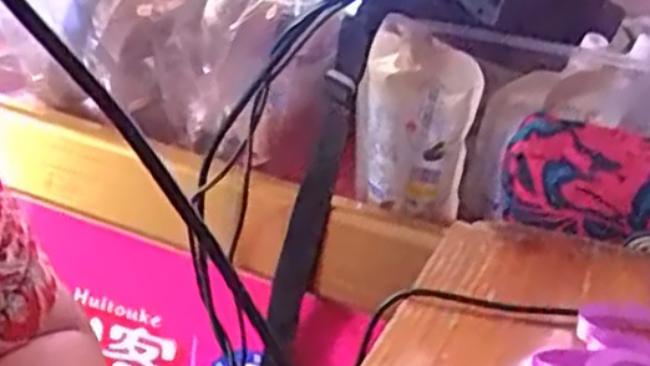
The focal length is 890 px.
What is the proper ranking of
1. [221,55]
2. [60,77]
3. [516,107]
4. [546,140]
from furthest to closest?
[60,77] → [221,55] → [516,107] → [546,140]

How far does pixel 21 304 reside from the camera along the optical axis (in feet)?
0.931

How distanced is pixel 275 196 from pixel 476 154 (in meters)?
0.136

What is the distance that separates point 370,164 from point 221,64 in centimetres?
12.6

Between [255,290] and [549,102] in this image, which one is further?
[255,290]

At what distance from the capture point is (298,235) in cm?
59.8

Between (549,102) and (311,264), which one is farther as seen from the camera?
(311,264)

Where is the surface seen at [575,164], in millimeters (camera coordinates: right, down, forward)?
(140, -10, 495)

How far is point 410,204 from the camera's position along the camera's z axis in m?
0.603

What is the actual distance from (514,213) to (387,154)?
11.4cm

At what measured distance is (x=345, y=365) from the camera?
23.51 inches

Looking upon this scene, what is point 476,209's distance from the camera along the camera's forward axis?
0.604 m

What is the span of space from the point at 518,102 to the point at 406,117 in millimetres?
74

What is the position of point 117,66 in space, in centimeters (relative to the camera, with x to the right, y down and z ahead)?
(-16.0, -9.0, 68.6)

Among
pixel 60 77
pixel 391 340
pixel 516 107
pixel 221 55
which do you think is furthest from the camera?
pixel 60 77

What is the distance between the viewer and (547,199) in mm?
501

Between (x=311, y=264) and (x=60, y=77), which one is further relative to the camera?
(x=60, y=77)

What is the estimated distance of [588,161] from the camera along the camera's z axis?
19.28 inches

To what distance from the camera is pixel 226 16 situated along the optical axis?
1.999ft

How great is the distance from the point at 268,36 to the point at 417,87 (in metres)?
0.107

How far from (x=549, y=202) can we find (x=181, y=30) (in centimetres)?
31.1

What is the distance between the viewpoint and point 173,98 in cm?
67.8

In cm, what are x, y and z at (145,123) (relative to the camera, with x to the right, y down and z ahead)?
(-14.2, -4.7, 69.8)
